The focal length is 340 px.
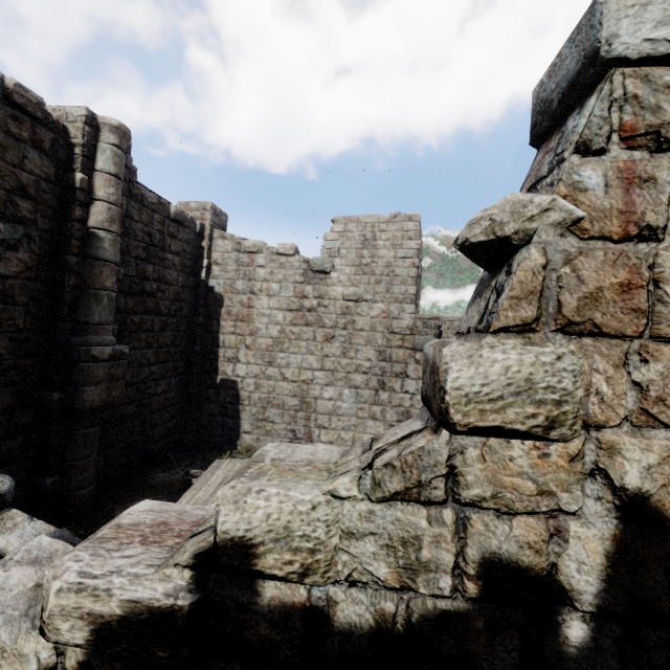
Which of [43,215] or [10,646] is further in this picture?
[43,215]

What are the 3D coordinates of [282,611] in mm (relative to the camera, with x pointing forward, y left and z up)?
(1835, 290, -1517)

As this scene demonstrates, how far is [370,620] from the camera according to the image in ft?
5.87

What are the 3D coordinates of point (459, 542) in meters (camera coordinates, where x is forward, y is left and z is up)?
(1.75, -0.65, -1.09)

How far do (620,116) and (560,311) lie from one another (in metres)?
1.05

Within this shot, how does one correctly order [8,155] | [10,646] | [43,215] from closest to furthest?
[10,646] → [8,155] → [43,215]

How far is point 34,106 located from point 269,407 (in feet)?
29.6

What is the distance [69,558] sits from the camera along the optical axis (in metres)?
2.01

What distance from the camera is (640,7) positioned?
1.68 metres

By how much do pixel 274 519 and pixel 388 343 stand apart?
9406 millimetres

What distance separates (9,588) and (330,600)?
1952 millimetres

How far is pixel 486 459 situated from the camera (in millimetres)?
1753

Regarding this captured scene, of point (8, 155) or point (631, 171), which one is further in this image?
point (8, 155)

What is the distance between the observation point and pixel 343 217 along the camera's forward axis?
1633cm

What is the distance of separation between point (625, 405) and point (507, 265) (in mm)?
930

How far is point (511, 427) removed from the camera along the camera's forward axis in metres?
1.71

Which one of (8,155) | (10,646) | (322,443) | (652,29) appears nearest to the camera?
(652,29)

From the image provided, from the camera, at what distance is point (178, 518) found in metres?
2.47

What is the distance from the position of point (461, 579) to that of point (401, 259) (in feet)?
48.5

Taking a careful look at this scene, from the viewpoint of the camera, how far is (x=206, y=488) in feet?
22.5

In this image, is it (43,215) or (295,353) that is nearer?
(43,215)

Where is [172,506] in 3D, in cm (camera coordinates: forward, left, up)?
(263, 128, -135)

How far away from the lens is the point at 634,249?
5.59 feet
